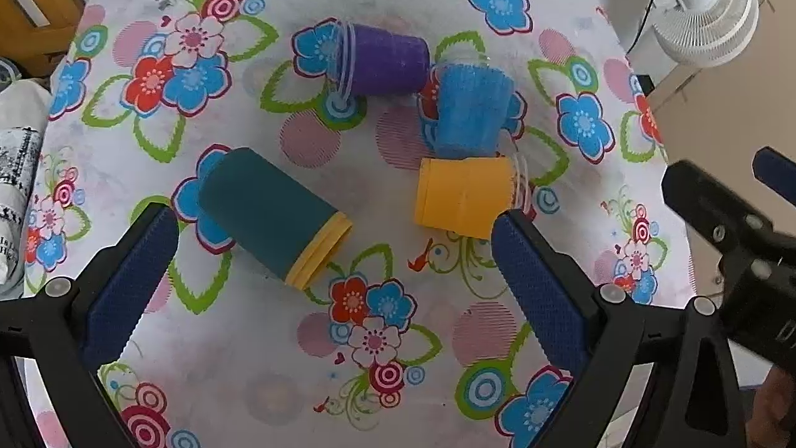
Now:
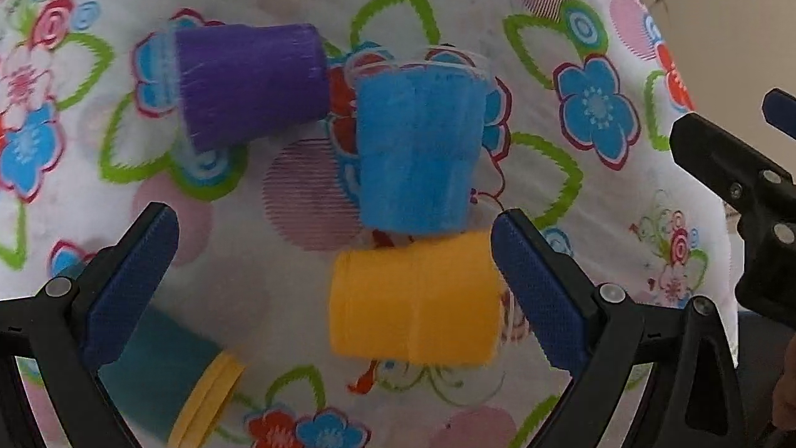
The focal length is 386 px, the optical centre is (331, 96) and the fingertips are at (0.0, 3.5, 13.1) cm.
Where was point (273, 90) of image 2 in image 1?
[400, 68]
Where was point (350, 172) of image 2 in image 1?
[428, 129]
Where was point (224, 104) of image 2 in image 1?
[375, 66]
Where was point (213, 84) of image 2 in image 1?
[368, 56]
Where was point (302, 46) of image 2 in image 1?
[417, 47]
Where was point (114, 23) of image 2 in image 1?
[277, 16]
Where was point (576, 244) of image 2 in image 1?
[561, 200]
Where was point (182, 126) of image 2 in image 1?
[333, 82]
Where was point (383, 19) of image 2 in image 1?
[455, 49]
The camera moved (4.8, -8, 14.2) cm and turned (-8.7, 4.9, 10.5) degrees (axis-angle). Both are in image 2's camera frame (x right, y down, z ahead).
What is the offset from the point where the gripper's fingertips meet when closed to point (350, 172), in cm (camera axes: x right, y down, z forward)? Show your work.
In image 1: (428, 129)
Lens distortion: small
Without the rotation = (428, 129) rotated by (8.7, -4.9, -10.5) degrees = (393, 56)
Shift in y = 56 − 172 = -116 px
Pixels from centre = 56 − 96 = -40 px
Depth = (focal length × move down − pixels from centre × move ahead) / shift = (386 × (-8) − (-40) × 14.2) / (-116) = (-3088 − (-568)) / (-116) = -2520 / (-116) = 21.7 cm
Right of the camera = (x − centre x) × depth / focal length = (350 − 331) × 21.7 / 386 = 1.1 cm
Down from the camera = (y − centre y) × depth / focal length = (172 − 96) × 21.7 / 386 = 4.3 cm
From the fingertips = (right, down, depth) − fingertips = (1.1, 4.3, 21.7) − (0.0, 3.5, 13.1) = (1.1, 0.8, 8.6) cm
Is that point where the fingertips would close? no
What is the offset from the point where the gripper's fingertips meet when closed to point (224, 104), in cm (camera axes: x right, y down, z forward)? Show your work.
In image 1: (375, 66)
Lens distortion: small
Without the rotation = (375, 66) rotated by (8.7, -4.9, -10.5) degrees = (331, 2)
Shift in x = 331 − 224 = 107 px
Pixels from centre = 331 − 331 = 0 px
Depth = (focal length × move right − pixels from centre × move ahead) / shift = (386 × 4.8 − 0 × 14.2) / 107 = (1852.8 − 0) / 107 = 1852.8 / 107 = 17.3 cm
Right of the camera ≈ -5.0 cm
Down from the camera ≈ 0.4 cm
From the fingertips = (right, down, depth) − fingertips = (-5.0, 0.4, 17.3) − (0.0, 3.5, 13.1) = (-5.0, -3.1, 4.2) cm
Is that point where the fingertips would close? no
